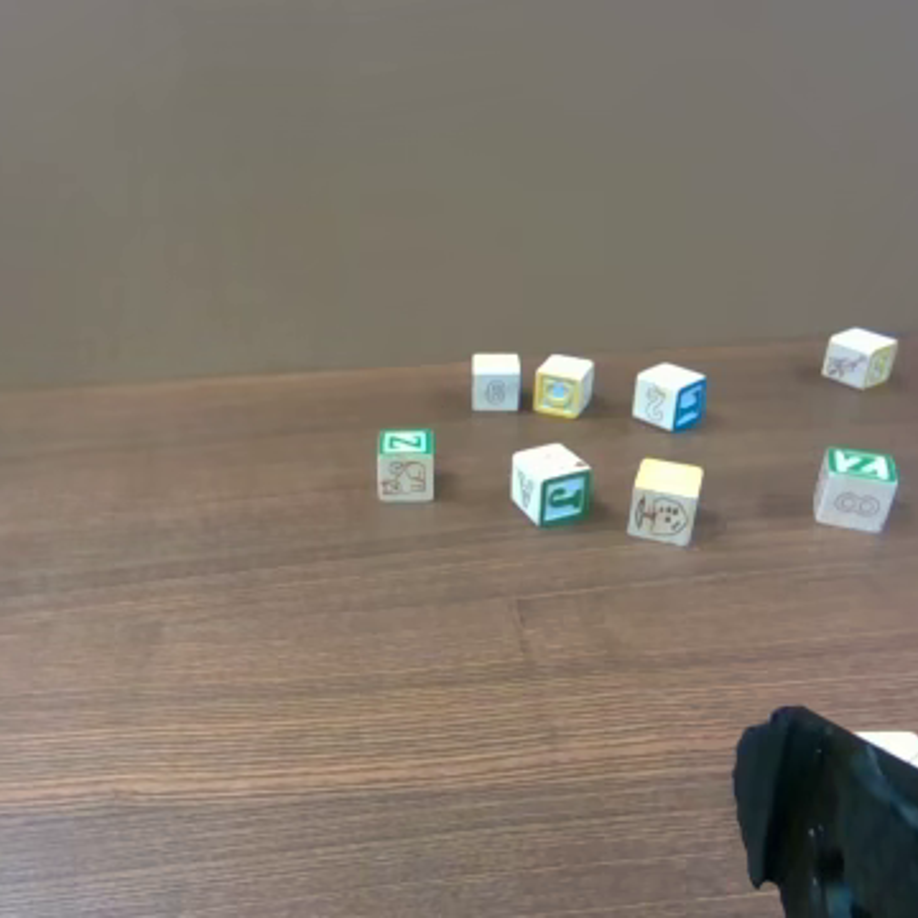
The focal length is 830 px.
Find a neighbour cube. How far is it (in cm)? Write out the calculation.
Position in the image: (549, 470)
Opposite edges: (550, 444), (550, 526)
Size in the image = 526 - 444 = 82 px
Physical size ≈ 4.4 cm
Depth = focal length * physical size / size in the image = 830 * 4.4 / 82 = 44.5 cm
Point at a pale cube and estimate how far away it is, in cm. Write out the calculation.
Position in the image: (661, 521)
Opposite edges: (659, 539), (672, 461)
Size in the image = sqrt((672 - 659)^2 + (539 - 461)^2) = 79 px
Physical size ≈ 4.0 cm
Depth = focal length * physical size / size in the image = 830 * 4.0 / 79 = 42.0 cm
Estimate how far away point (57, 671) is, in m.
0.356
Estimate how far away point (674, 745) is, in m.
0.306
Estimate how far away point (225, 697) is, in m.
0.339
